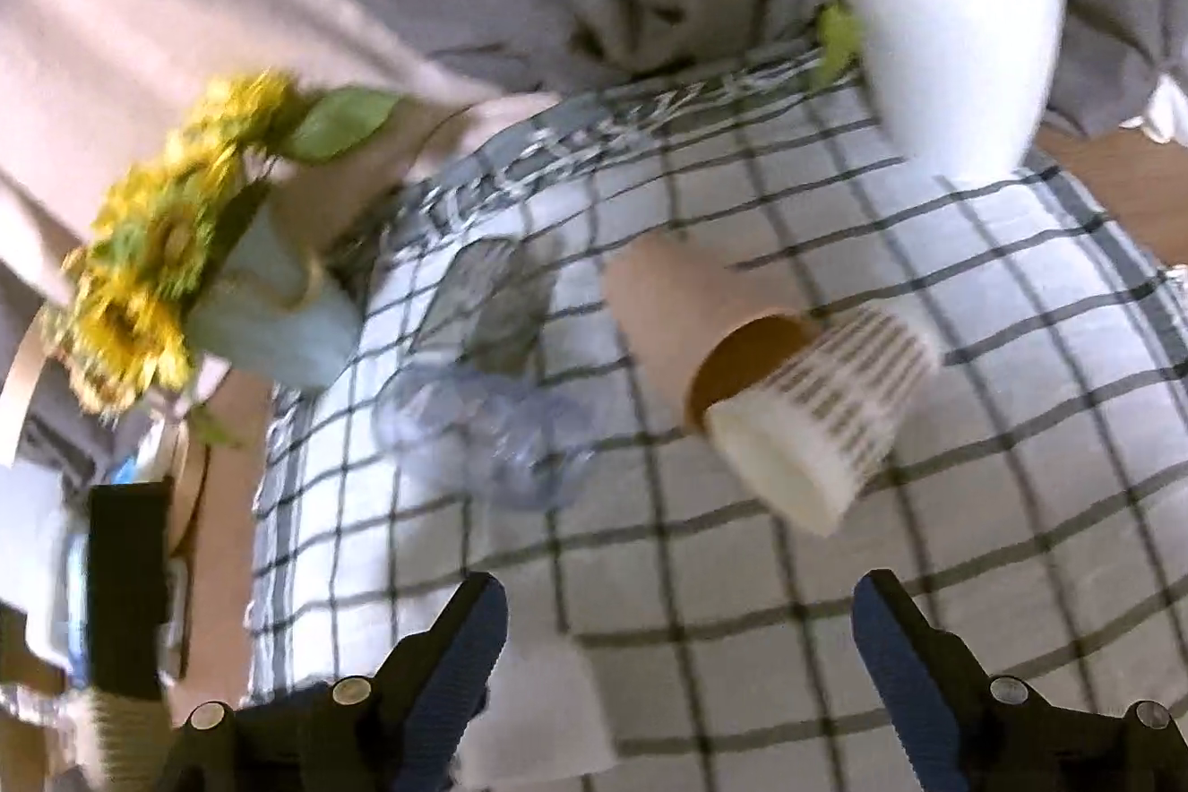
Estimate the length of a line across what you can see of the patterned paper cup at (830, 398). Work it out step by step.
Actual span ≈ 5.6 cm
Edge pixels: (800, 352), (876, 468)
Span in the image = sqrt((876 - 800)^2 + (468 - 352)^2) = 139 px
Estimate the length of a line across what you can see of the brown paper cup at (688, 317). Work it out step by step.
Actual span ≈ 6.5 cm
Edge pixels: (636, 359), (743, 276)
Span in the image = sqrt((743 - 636)^2 + (359 - 276)^2) = 135 px
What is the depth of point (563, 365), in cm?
33.7
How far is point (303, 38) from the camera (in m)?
0.283
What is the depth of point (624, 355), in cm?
32.4
